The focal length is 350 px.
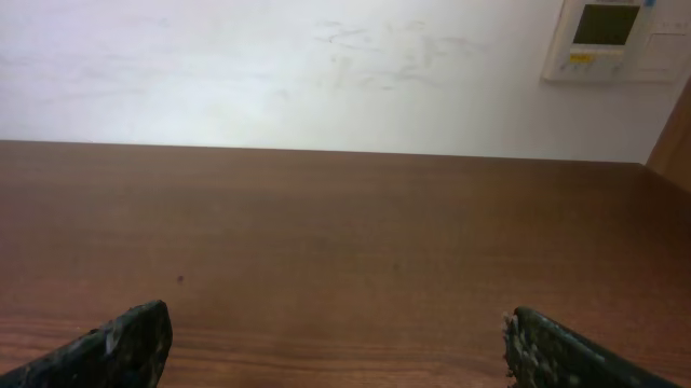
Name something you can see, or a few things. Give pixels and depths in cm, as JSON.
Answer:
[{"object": "display", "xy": [613, 39], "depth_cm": 52.6}, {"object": "white wall", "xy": [271, 75], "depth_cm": 56.4}]

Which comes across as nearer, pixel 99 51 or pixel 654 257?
pixel 654 257

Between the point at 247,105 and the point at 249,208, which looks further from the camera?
the point at 247,105

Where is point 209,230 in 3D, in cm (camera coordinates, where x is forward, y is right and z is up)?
(40.8, -15.4, -4.2)

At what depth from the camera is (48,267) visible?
0.344 m

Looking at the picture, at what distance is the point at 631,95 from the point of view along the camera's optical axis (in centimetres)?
57.6

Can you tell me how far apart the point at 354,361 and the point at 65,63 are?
0.632 metres

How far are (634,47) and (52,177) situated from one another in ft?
2.931

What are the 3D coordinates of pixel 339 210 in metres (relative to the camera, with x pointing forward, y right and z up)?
(0.457, -0.004, -0.022)

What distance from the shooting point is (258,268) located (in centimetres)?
35.4

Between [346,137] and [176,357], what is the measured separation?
1.433ft

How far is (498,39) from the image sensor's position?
0.535 meters

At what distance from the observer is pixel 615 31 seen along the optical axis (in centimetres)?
52.1

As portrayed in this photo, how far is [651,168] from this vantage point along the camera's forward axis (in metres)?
0.621

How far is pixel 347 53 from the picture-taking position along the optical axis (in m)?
0.547

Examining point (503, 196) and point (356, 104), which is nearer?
point (503, 196)

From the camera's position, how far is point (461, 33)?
53.2 cm

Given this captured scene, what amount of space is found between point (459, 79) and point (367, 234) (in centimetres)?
32.2
